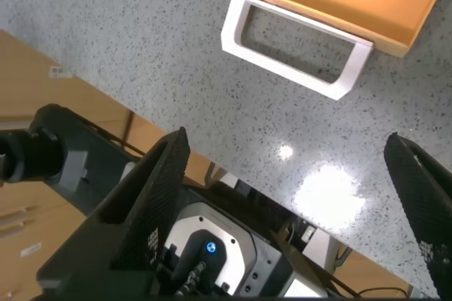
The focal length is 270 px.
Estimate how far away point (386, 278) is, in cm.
106.4
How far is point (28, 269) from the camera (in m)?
1.230
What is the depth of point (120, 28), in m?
0.369
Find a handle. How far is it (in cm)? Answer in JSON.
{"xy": [336, 89], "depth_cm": 25.3}
